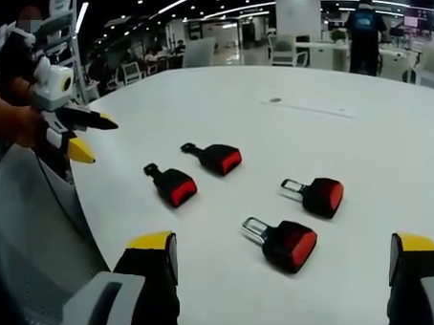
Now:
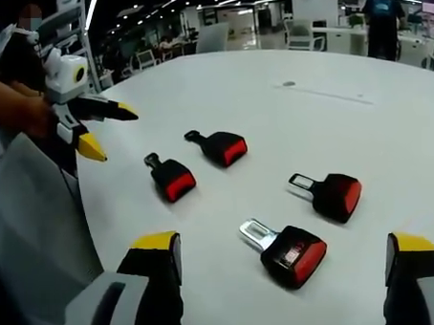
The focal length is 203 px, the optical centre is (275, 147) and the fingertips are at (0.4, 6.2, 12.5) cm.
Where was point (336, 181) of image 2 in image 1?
[322, 184]
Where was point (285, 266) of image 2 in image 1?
[284, 253]
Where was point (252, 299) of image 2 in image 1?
[256, 285]
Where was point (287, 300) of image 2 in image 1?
[285, 284]
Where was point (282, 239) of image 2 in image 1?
[279, 232]
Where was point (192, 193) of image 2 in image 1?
[194, 198]
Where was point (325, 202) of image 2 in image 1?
[313, 201]
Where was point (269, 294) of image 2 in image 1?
[268, 281]
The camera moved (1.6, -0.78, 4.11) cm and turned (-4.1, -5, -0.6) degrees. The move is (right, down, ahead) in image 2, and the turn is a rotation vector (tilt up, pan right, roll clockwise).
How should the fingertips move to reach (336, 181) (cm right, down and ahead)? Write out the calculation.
Same point in image 1: (322, 184)
Lens distortion: too large to triangulate
Depth ≈ 22.6 cm
Right of the camera ≈ 7.1 cm
Down from the camera ≈ 3.9 cm
From the fingertips = (right, down, depth) - fingertips = (7.1, 3.9, 22.6) - (0.4, 6.2, 12.5) = (6.7, -2.3, 10.1) cm
Between the fingers? no
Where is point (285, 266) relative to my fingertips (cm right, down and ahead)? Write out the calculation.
Same point in image 1: (284, 253)
Lens distortion: too large to triangulate
Depth ≈ 15.2 cm
Right of the camera ≈ 0.9 cm
Down from the camera ≈ 10.2 cm
From the fingertips = (right, down, depth) - fingertips = (0.9, 10.2, 15.2) - (0.4, 6.2, 12.5) = (0.5, 4.0, 2.7) cm
Between the fingers? no
